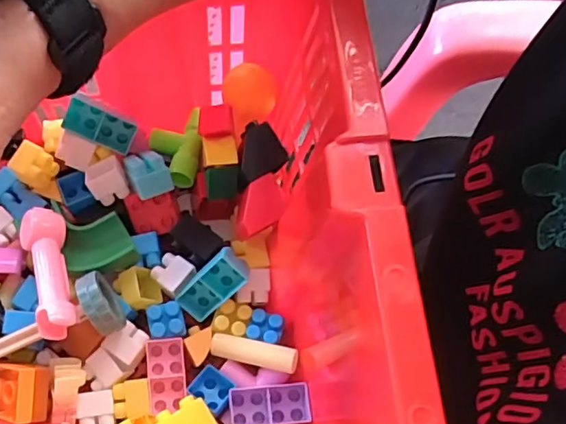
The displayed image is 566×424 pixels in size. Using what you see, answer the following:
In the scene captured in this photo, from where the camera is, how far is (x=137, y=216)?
1.194ft

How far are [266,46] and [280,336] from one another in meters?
0.182

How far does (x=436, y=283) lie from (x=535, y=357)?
99 millimetres

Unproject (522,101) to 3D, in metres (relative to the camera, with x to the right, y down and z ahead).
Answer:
(0.107, -0.048, 0.273)

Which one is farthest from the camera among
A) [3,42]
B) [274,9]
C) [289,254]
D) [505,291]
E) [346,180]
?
[289,254]

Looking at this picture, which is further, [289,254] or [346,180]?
[289,254]

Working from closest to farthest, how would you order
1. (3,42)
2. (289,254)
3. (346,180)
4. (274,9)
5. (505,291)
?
(3,42), (346,180), (505,291), (274,9), (289,254)

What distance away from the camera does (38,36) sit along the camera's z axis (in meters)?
0.207

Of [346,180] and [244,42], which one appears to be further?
[244,42]

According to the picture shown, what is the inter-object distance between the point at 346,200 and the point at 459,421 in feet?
0.501

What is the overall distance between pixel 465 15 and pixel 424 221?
157 millimetres

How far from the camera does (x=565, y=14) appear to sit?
247 mm

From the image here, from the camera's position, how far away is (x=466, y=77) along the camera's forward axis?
46.7 centimetres

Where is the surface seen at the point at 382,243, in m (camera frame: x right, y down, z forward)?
(0.042, 0.014, 0.240)

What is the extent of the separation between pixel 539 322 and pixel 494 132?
0.096 metres

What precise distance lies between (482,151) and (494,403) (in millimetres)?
130

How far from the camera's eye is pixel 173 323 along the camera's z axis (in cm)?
33.9

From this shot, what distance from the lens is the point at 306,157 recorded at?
328 millimetres

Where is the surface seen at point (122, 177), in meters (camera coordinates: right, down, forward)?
(-0.108, -0.023, 0.362)

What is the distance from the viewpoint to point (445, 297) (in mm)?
374

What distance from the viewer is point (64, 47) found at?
21.5 centimetres

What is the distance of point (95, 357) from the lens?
0.326m

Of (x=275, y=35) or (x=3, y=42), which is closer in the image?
(x=3, y=42)
